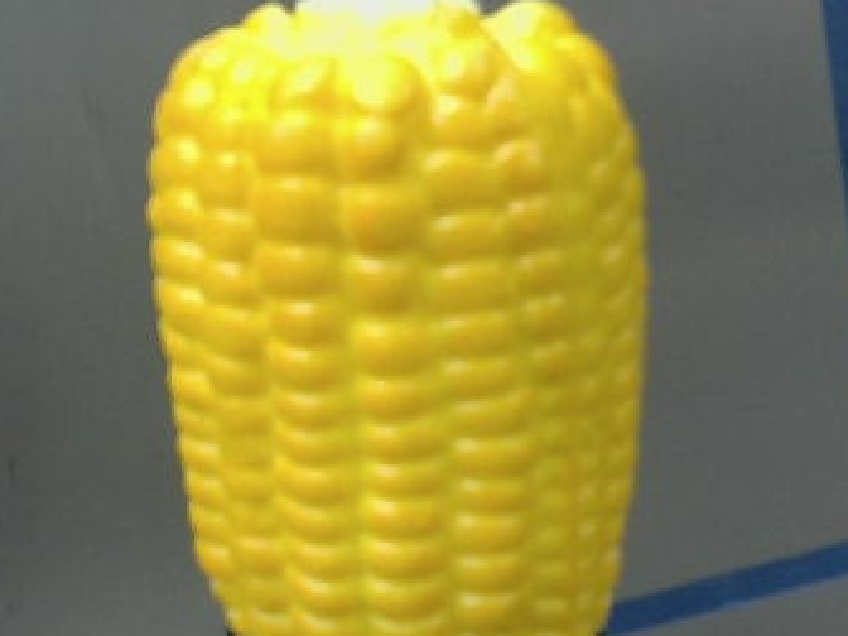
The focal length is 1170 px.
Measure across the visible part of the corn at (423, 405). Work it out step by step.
Real span ≈ 4.3 cm
Edges: (175, 405), (637, 405)
Span in the image = 637 − 175 = 462 px
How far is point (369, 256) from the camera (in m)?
0.092
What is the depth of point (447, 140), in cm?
9.1
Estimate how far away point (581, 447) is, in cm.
10.4
